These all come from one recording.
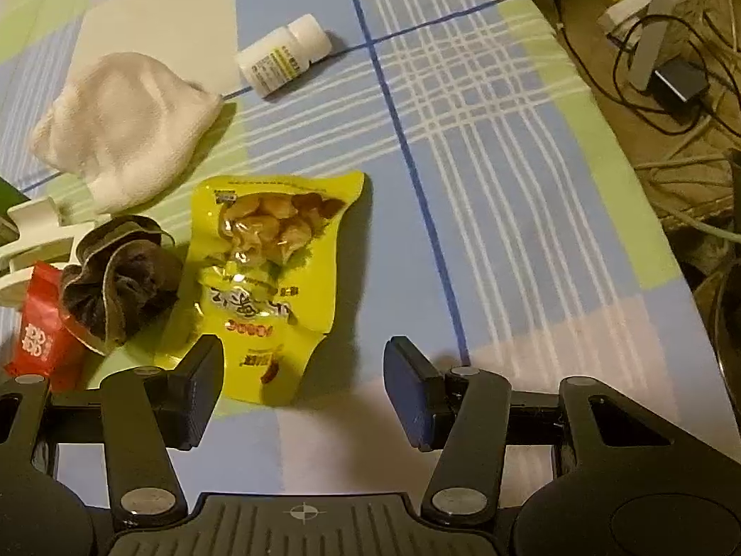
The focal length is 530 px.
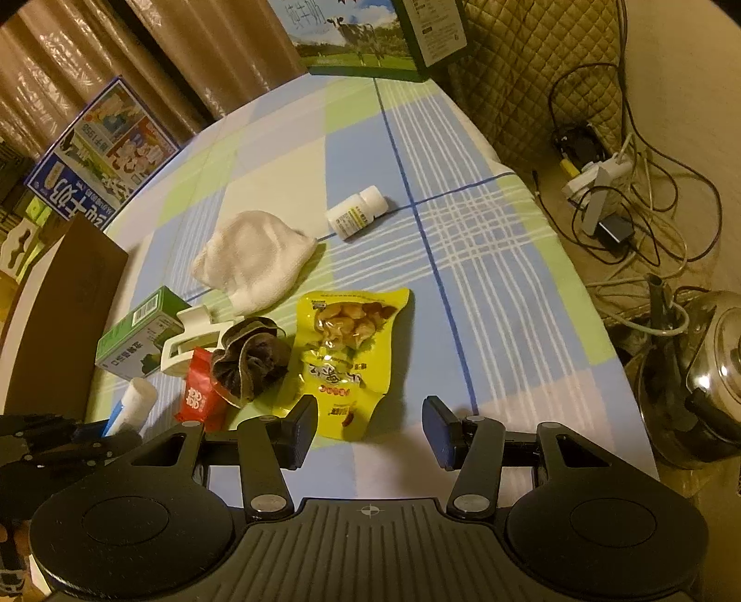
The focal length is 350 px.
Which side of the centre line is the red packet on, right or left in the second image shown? left
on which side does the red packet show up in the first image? left
